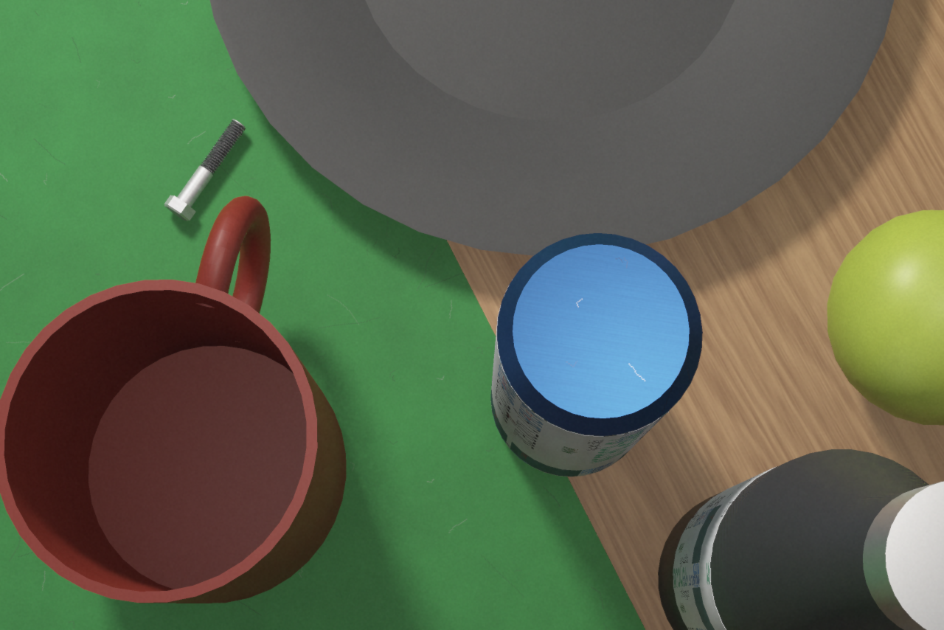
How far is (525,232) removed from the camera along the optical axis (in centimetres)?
51.8

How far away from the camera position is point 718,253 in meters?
0.534

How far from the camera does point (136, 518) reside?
51.4 centimetres

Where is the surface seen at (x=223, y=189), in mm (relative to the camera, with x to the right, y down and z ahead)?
(-87, -44, 539)

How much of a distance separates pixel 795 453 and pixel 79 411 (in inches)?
9.33

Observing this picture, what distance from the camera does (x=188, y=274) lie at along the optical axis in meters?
0.534

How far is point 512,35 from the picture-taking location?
545 millimetres

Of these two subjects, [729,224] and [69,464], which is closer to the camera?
[69,464]

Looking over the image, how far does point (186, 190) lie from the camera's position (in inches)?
20.92

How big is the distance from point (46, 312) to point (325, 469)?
138 mm

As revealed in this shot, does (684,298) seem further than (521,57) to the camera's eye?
No

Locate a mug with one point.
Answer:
(172,435)

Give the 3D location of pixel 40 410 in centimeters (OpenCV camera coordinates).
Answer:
(-12.7, 2.8, 45.4)

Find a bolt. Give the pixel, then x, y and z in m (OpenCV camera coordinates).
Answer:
(204, 172), at (-0.092, -0.049, 0.533)

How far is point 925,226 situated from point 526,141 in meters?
0.137

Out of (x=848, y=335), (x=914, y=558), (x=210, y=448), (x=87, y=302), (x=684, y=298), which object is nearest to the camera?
(x=914, y=558)

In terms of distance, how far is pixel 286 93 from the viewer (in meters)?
0.528

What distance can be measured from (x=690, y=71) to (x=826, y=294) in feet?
0.298

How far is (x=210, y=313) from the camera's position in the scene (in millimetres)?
462
